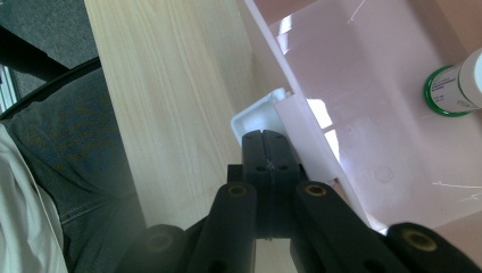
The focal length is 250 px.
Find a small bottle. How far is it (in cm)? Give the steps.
Pixel: (453, 90)
Opposite edges: (449, 66), (471, 109)
Size in the image = √((471 − 449)² + (109 − 66)²) = 48 px
Actual size ≈ 3.2 cm
Depth = focal length × actual size / size in the image = 250 × 3.2 / 48 = 16.7 cm
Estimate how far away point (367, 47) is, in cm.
19.9
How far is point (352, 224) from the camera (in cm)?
5.9
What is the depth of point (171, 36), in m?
0.232
